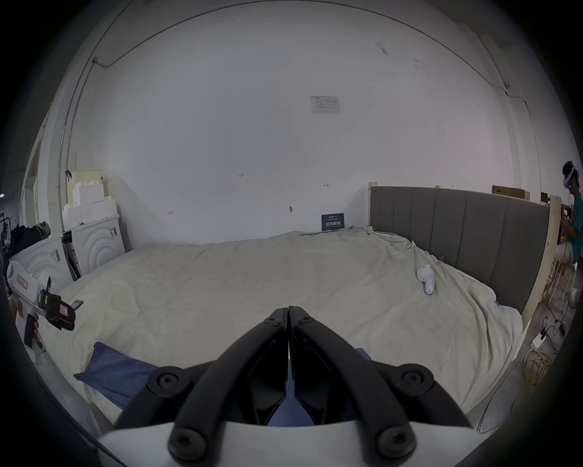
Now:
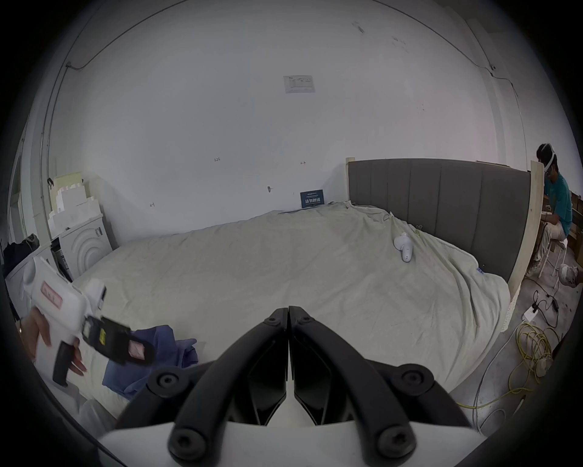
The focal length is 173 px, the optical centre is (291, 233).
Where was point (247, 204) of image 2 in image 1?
[267, 223]
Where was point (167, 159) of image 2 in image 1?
[190, 169]
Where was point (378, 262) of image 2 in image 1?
[401, 294]
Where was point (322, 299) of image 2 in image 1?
[347, 330]
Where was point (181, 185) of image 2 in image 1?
[202, 196]
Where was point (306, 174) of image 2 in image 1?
[328, 196]
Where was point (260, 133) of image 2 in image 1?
[285, 152]
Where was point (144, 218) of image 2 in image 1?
[162, 225]
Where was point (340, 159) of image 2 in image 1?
[362, 184]
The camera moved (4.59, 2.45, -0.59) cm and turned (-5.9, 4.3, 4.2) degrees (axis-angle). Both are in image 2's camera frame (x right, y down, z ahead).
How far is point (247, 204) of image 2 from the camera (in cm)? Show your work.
Same point in image 1: (267, 223)
Lens distortion: small
With the camera's turn undone = (267, 223) rotated by (5.9, -4.3, -4.2) degrees = (252, 207)
Shift in x = 252 − 247 = 5 px, too small to triangulate
Depth ≈ 122.3 cm
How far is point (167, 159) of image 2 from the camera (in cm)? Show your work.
Same point in image 1: (190, 169)
Lens distortion: too large to triangulate
Depth ≈ 100.5 cm
